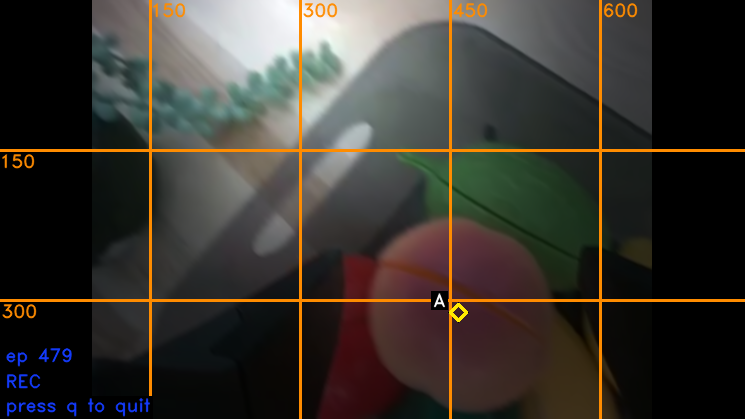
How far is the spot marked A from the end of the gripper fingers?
14 mm
